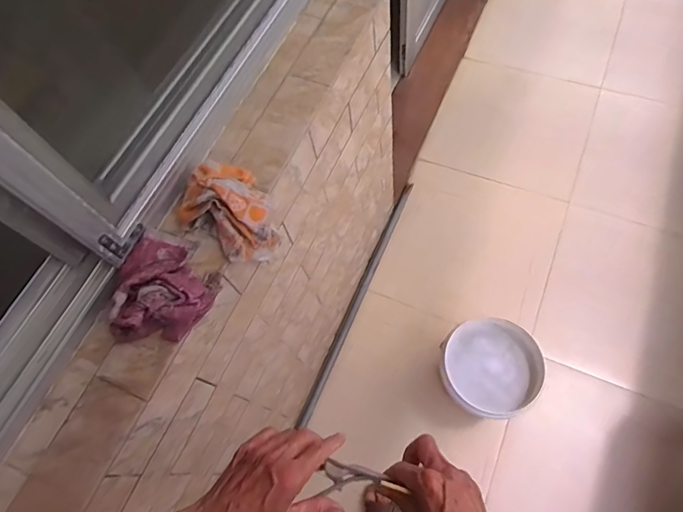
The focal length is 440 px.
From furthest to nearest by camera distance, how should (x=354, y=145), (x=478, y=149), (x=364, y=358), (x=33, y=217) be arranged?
(x=478, y=149), (x=364, y=358), (x=354, y=145), (x=33, y=217)

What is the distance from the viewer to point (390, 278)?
5.342 feet

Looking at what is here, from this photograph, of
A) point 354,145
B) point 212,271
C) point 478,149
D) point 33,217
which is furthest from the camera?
point 478,149

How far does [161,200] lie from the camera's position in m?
0.680

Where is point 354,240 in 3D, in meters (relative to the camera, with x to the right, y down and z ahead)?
(0.040, -0.048, 1.352)

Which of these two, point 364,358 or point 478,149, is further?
point 478,149

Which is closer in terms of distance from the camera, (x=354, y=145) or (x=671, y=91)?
(x=354, y=145)

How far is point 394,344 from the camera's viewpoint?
1.529 metres

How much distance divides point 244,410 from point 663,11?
2.671m

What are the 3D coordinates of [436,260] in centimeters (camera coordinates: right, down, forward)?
(35.8, 1.7, 166.7)

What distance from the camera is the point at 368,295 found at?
1590mm

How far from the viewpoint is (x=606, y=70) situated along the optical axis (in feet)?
6.544

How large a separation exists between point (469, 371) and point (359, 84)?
0.835 metres

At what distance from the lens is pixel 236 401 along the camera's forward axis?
2.961ft

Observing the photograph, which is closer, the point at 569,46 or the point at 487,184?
the point at 487,184

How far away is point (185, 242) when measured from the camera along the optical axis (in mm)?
687

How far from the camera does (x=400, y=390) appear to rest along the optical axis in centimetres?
148.1

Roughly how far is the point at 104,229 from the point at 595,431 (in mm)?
1509

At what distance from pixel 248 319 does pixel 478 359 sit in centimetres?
74.7

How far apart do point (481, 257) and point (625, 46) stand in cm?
134.3

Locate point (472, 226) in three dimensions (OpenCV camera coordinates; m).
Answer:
(0.504, -0.114, 1.706)

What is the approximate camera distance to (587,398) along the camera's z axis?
1433 millimetres

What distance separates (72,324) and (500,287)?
1.365 m
